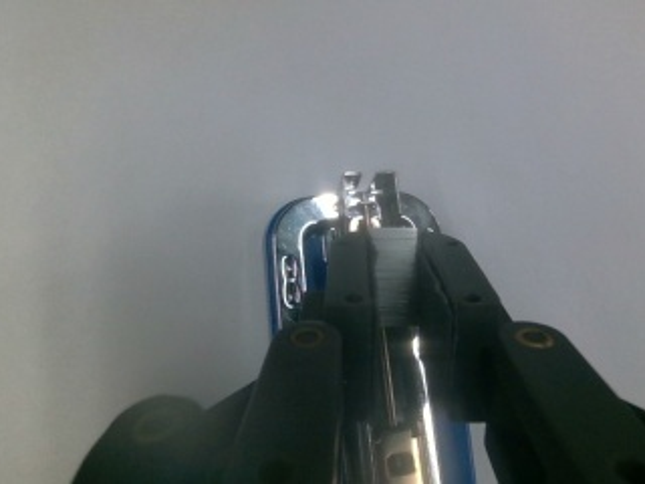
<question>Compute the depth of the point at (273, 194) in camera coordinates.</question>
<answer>The depth is 15.5 cm.</answer>
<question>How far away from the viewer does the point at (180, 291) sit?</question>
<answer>About 14.4 cm from the camera.</answer>
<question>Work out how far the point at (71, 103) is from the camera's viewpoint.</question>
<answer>The depth is 16.1 cm.</answer>
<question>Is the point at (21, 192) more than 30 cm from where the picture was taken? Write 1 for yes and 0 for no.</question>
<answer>0</answer>
